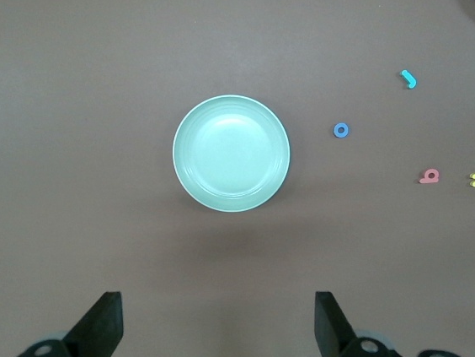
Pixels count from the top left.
how far to the green plate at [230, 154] from the fingertips
Answer in centimeters. Digits only.
Answer:
41.9
